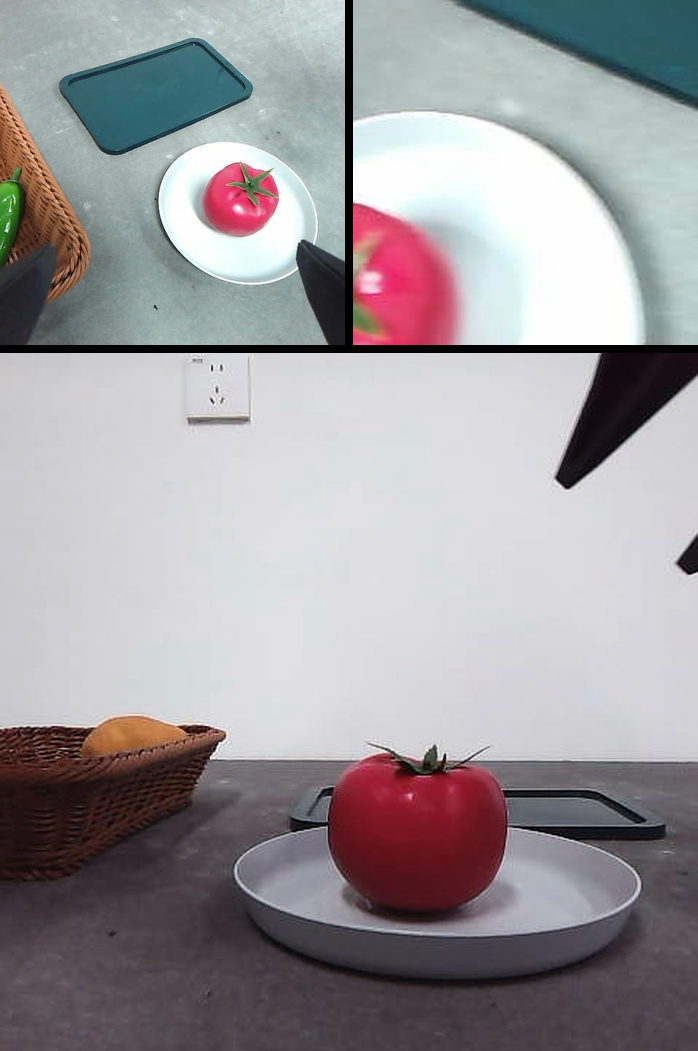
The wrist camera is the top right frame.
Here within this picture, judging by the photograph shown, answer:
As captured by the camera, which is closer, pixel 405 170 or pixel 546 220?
pixel 546 220

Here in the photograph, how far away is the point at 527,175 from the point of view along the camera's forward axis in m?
0.315

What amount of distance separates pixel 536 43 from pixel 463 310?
0.125 meters

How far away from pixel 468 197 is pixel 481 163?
0.015 metres

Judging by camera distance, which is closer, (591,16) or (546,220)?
(546,220)

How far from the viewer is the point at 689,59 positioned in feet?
1.098

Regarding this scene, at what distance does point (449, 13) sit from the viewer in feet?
1.227

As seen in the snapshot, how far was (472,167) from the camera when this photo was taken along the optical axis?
0.326 meters

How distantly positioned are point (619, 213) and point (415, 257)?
92mm

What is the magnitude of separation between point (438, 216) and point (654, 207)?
0.085m

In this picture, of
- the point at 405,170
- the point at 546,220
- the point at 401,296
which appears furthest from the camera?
the point at 405,170

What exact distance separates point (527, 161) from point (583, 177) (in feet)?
0.084

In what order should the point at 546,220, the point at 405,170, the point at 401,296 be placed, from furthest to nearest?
the point at 405,170 → the point at 546,220 → the point at 401,296

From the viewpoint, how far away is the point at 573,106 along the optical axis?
13.41 inches

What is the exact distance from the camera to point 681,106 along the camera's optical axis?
1.088 ft

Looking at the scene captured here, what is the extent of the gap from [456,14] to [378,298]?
0.167 metres

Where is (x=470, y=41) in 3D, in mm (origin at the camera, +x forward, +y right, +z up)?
(364, -25, 59)

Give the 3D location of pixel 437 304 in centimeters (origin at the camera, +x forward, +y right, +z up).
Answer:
(26.0, -2.9, -4.4)

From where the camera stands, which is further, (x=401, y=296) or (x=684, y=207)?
(x=684, y=207)

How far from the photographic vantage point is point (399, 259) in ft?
0.847

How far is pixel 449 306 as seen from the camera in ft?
0.876

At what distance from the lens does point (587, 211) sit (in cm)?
30.1

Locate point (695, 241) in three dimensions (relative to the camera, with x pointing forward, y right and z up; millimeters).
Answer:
(306, 63, -26)
